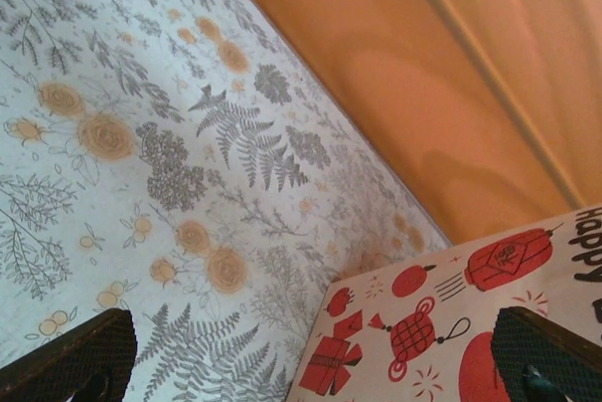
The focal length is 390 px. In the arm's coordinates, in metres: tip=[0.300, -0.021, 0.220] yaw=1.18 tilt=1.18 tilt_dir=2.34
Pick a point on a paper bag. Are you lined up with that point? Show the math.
Paper bag: at (466, 353)
Where the gripper would land, going straight down: (62, 386)
Offset right in the picture ≈ 0.177 m
Offset up in the picture ≈ 0.019 m
Picture right, in the arm's axes = (cos(yaw), sin(yaw)) = (cos(1.18), sin(1.18)) = (0.381, 0.925)
Picture up, in the arm's axes = (-sin(yaw), cos(yaw)) = (-0.925, 0.381)
Move = offset right × picture right + offset up × picture up = 0.177 × (0.381, 0.925) + 0.019 × (-0.925, 0.381) = (0.050, 0.171) m
New position = tip + move = (0.300, -0.021) + (0.050, 0.171) = (0.350, 0.150) m
Length of the move = √(0.050² + 0.171²) = 0.178 m
Lined up (within 0.02 m)? 0.178 ≥ 0.02, so no
